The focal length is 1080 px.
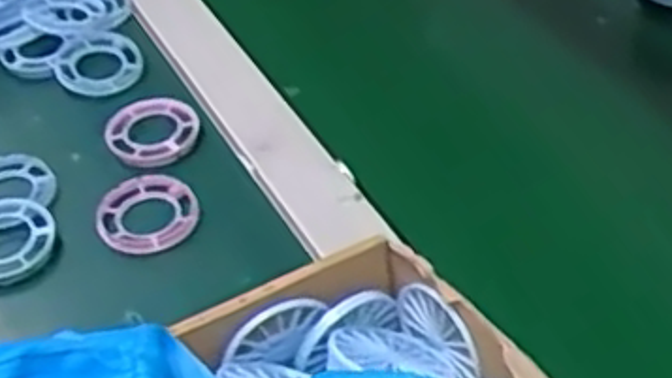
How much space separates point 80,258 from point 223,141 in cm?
10.0

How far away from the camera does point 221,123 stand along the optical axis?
584 mm

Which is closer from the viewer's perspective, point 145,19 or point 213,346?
point 213,346

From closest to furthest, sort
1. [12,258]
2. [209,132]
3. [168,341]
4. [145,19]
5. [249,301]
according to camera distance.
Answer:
[168,341]
[249,301]
[12,258]
[209,132]
[145,19]

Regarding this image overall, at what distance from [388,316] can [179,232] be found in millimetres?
151

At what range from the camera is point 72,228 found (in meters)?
0.550

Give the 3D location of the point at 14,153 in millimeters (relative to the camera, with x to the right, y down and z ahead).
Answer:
(-174, -19, 586)

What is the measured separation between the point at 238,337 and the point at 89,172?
20.2 centimetres

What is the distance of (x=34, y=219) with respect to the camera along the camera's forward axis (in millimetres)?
546

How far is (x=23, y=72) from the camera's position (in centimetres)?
63.6

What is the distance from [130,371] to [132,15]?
389 mm

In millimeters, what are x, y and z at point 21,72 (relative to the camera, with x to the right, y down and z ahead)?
(-185, -69, 636)

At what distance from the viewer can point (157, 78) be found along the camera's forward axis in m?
0.624

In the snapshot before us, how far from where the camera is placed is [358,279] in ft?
1.417

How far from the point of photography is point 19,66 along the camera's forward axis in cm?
63.7

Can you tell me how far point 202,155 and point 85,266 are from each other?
8.9cm

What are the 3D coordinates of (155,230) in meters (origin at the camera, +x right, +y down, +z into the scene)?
(-0.092, 0.021, 0.553)

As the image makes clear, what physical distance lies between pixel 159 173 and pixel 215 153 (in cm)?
3.4

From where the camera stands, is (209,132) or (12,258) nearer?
(12,258)

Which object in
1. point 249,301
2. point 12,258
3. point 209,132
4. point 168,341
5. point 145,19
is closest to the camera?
point 168,341

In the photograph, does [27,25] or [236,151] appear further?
[27,25]

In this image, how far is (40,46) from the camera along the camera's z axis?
641 millimetres

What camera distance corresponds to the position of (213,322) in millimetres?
407
